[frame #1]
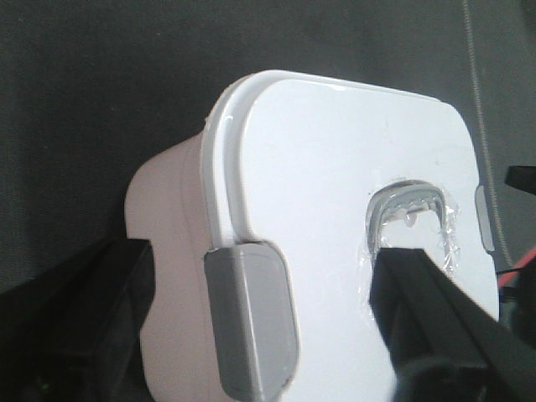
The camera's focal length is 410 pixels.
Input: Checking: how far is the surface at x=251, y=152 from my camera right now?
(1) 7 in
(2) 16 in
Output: (1) 7 in
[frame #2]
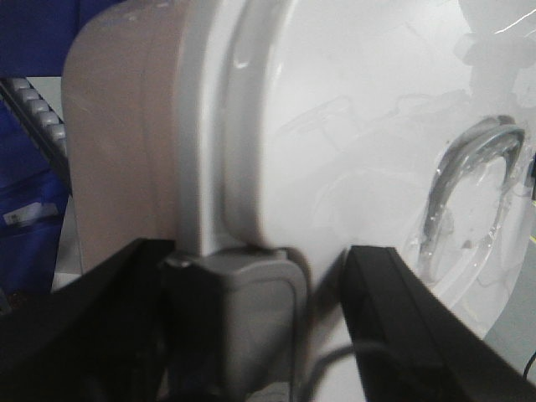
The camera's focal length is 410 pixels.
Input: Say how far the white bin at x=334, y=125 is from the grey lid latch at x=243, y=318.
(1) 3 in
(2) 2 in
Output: (2) 2 in
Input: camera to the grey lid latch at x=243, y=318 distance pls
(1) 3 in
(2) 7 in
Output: (1) 3 in
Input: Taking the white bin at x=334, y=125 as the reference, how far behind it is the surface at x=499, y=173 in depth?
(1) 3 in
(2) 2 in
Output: (1) 3 in
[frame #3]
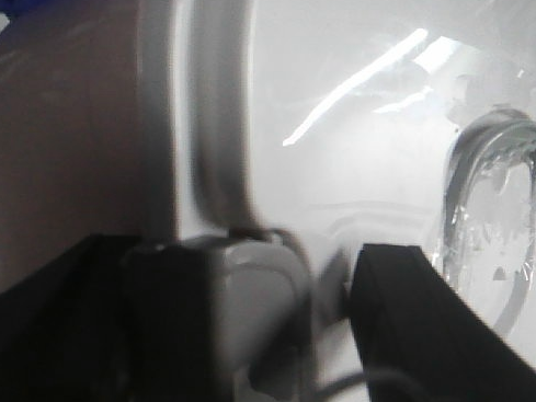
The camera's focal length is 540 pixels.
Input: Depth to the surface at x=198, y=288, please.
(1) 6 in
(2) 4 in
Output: (2) 4 in
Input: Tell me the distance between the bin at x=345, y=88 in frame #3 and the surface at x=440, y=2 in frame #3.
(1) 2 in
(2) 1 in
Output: (1) 2 in
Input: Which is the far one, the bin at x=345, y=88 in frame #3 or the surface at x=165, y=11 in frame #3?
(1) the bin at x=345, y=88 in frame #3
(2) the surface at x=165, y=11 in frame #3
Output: (1) the bin at x=345, y=88 in frame #3
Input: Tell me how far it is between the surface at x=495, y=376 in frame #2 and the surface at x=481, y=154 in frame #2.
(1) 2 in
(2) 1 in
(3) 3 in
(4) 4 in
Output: (4) 4 in
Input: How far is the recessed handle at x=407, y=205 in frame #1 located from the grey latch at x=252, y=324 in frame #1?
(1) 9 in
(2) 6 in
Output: (2) 6 in
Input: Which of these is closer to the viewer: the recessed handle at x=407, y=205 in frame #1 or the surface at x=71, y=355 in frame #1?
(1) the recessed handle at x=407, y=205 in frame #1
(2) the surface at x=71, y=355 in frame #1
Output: (2) the surface at x=71, y=355 in frame #1
